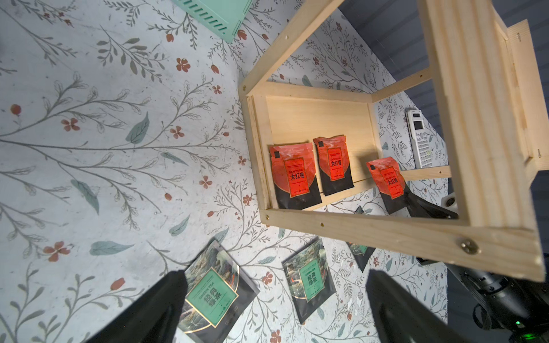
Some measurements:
The depth at the red bag at 292,159 is 274 mm.
Relative to the gripper, the red bag at 292,159 is on the right.
